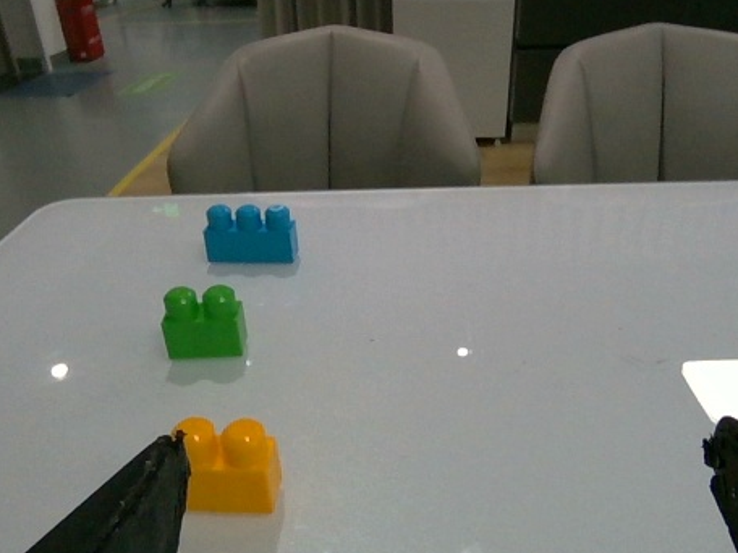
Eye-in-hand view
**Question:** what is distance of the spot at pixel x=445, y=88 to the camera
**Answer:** ~101.2cm

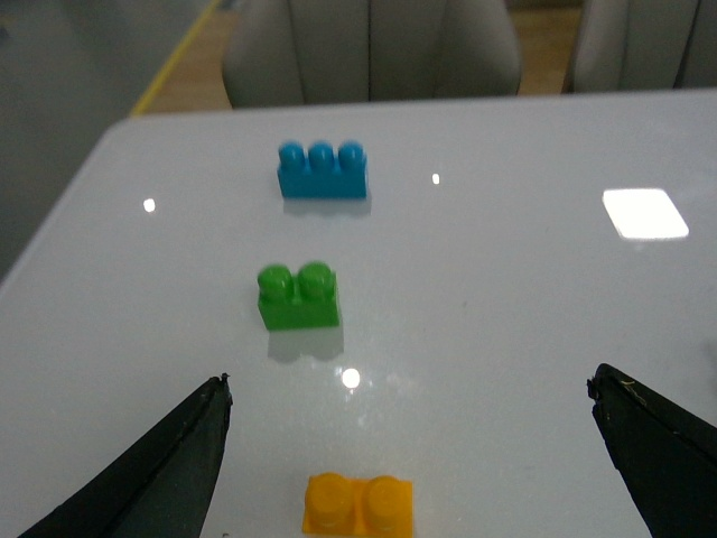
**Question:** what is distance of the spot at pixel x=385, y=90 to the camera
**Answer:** ~84.0cm

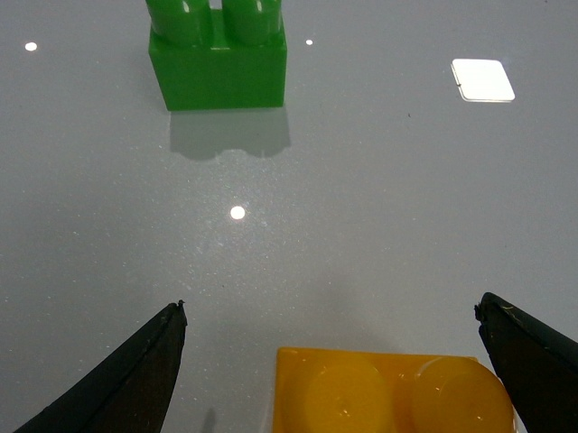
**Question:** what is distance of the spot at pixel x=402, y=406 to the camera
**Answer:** ~9.3cm

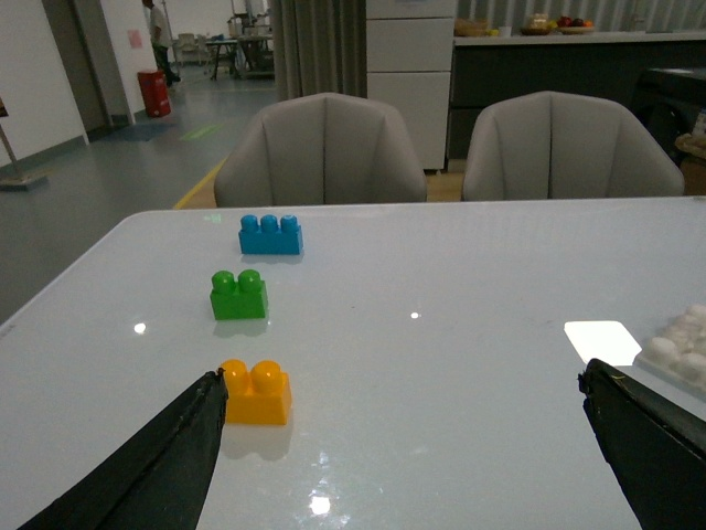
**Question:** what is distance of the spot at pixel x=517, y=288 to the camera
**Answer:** ~61.0cm

